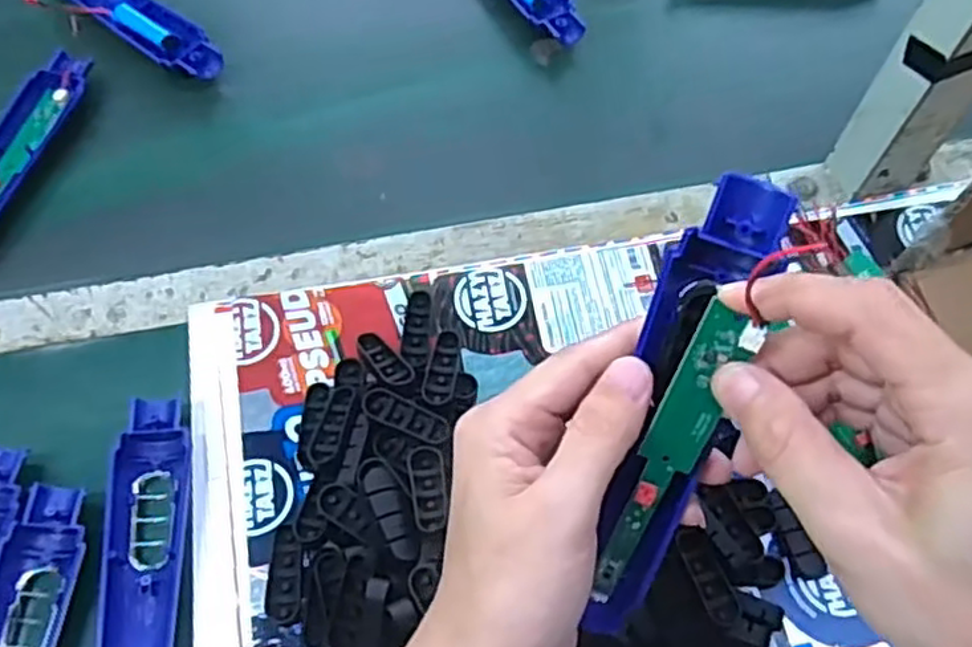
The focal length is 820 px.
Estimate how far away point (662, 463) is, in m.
0.285
